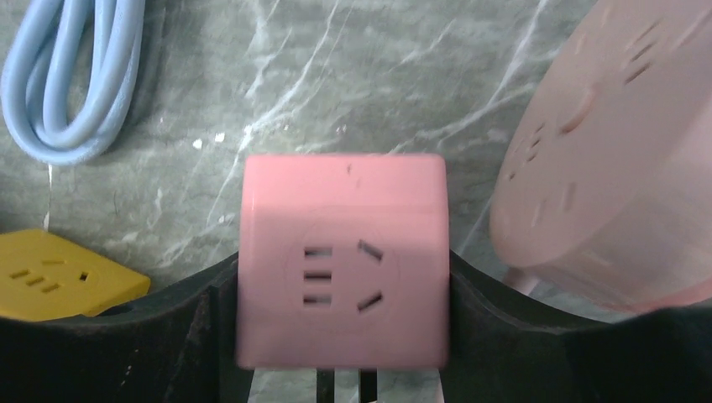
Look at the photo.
<question>How far should the jaws open to grab the pink cube? No need to be exact. Reply in plain English.</question>
<answer>Edge to edge, the pink cube spans 2 inches.</answer>
